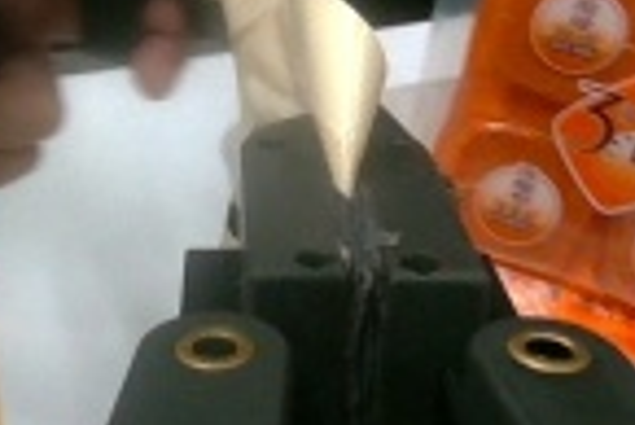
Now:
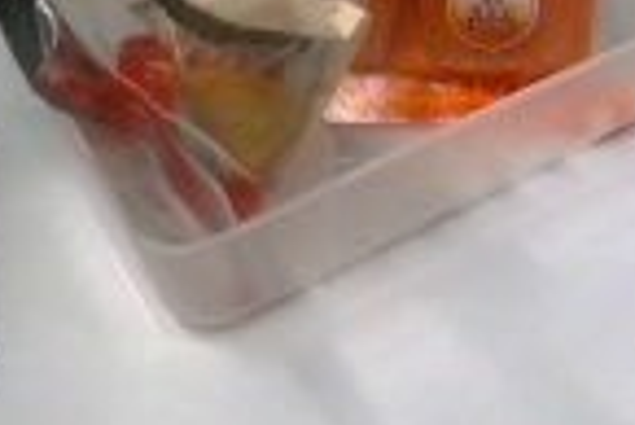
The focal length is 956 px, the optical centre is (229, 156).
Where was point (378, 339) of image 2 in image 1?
out of view
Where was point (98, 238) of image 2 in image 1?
hidden
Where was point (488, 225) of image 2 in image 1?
out of view
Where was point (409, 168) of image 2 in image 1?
hidden
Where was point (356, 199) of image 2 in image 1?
out of view
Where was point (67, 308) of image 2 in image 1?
out of view
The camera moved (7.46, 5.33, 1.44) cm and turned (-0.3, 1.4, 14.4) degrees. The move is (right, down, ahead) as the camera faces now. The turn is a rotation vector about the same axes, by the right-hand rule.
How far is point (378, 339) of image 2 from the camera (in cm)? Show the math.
Match in image 1: out of view, so can't triangulate
Depth by eye ~ 32.6 cm
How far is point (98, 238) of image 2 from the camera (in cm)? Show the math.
Match in image 1: hidden, so can't triangulate
Depth by eye ~ 39.0 cm
